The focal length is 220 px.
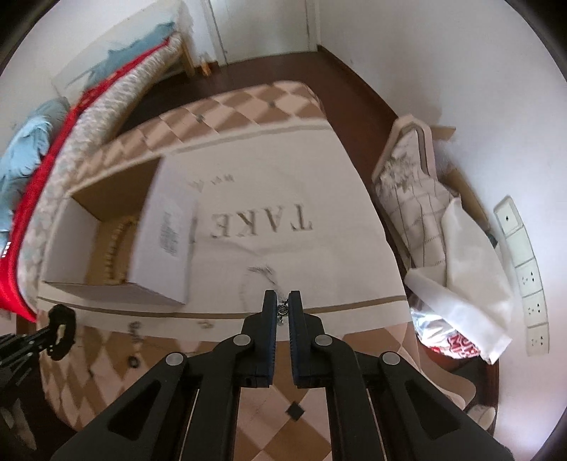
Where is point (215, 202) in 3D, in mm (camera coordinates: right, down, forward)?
(-71, -42, 225)

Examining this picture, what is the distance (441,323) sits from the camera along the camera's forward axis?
41.1 centimetres

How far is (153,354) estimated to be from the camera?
16.1cm

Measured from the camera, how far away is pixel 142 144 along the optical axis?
305 mm

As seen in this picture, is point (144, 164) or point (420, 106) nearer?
point (144, 164)

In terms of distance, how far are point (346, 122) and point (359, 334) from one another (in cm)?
107.2

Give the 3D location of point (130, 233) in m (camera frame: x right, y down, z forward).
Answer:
(-0.182, -0.009, 0.219)

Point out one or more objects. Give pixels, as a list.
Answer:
- silver bracelet (283, 310)

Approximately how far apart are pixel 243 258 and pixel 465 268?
498 mm

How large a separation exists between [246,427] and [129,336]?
0.146m

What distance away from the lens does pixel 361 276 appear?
177 mm

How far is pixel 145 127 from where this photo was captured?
332mm

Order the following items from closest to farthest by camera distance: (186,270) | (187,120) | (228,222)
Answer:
(186,270) < (228,222) < (187,120)

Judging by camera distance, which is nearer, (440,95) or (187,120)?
(187,120)

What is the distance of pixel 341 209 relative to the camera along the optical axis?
0.206 m

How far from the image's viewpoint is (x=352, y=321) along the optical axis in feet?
0.531

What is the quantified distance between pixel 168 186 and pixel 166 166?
0.019 m

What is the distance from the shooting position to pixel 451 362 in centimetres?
45.3
